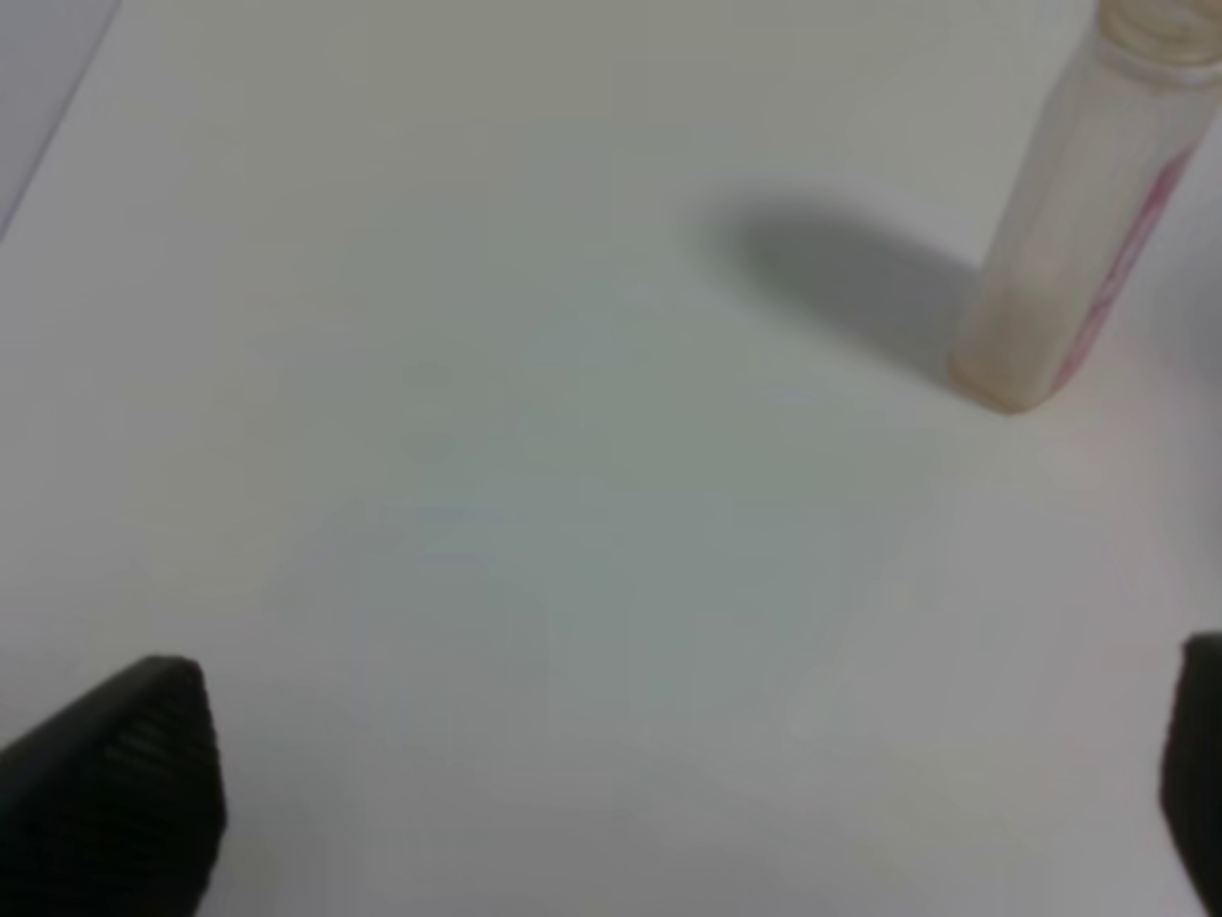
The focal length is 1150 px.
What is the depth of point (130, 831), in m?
0.106
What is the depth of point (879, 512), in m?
0.369
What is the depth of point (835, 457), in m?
0.382
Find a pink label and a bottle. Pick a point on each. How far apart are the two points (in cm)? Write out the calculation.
Pink label: pixel (1165, 186), depth ≈ 31.8 cm
Bottle: pixel (1135, 100), depth ≈ 29.4 cm
Difference across the image ≈ 2.5 cm
Depth difference = 31.8 - 29.4 = 2.4 cm
Total distance = √(difference across the image² + depth difference²) = √(2.5² + 2.4²) = 3.5 cm
